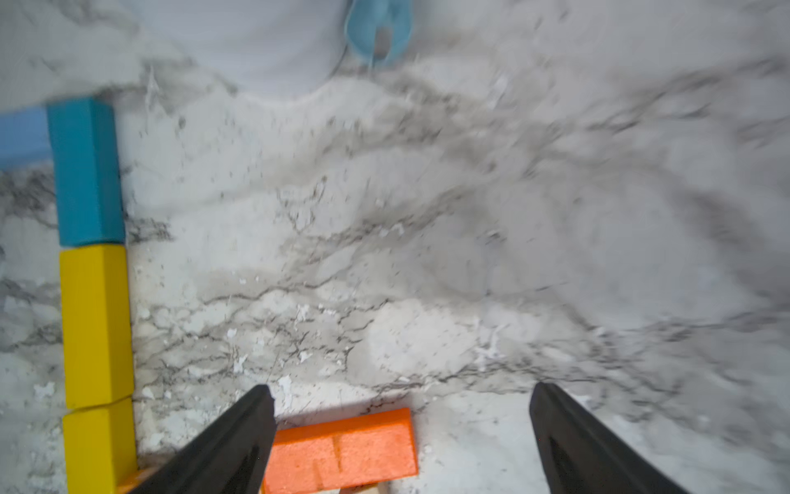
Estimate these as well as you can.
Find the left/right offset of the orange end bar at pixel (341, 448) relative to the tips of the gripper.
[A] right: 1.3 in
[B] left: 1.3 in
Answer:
B
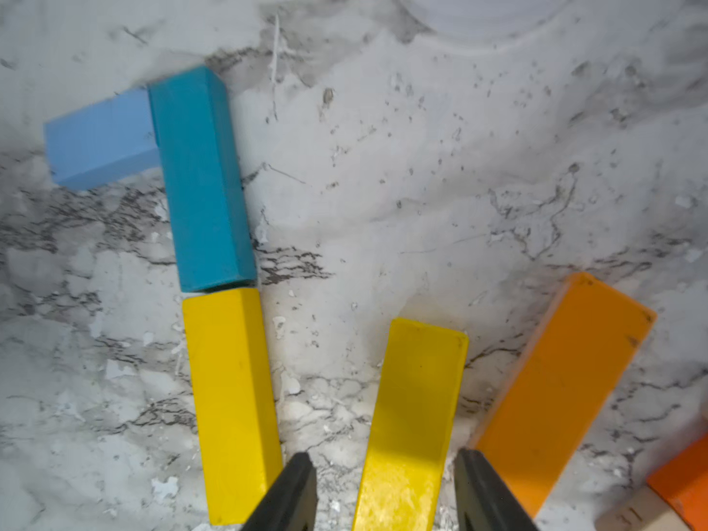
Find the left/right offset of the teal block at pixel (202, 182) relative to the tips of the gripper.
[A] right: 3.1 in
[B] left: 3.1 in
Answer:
B
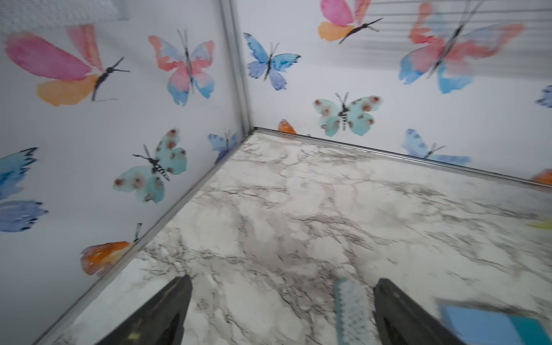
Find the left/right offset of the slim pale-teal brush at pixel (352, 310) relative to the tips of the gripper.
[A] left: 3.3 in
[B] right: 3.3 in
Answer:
B
